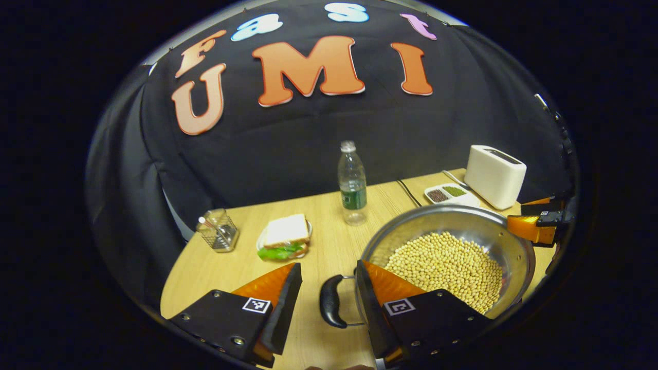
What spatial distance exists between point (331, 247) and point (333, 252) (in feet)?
0.046

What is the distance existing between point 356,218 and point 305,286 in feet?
0.618

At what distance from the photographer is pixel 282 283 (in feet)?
0.323

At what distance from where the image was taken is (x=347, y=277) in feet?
0.722

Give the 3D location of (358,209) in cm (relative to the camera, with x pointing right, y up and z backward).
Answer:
(6.1, -5.3, -32.4)

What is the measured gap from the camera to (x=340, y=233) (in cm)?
32.8

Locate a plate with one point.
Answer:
(261, 241)

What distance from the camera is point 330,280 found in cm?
21.9

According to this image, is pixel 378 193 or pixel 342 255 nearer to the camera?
pixel 342 255

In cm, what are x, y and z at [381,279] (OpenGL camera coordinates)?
(4.0, -8.0, -10.0)

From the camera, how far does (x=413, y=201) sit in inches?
15.58

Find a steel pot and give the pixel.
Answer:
[517, 252]

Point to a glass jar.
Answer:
[218,231]

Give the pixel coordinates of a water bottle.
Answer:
[353, 185]

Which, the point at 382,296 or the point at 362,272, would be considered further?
the point at 362,272

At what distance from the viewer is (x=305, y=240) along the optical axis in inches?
11.39

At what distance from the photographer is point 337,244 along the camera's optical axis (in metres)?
0.298

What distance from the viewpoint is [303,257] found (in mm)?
274

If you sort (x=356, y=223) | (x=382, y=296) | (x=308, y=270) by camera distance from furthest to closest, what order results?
(x=356, y=223) > (x=308, y=270) > (x=382, y=296)

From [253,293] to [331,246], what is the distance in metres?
0.228

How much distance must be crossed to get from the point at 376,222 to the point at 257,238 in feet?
0.912
